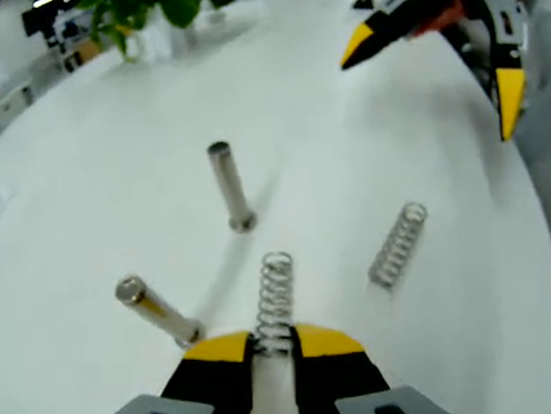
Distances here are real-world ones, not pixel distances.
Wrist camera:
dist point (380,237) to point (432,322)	5.7 cm
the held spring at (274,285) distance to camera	13.7 cm
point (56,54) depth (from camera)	180.6 cm
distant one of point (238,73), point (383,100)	point (238,73)
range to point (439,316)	11.3 cm
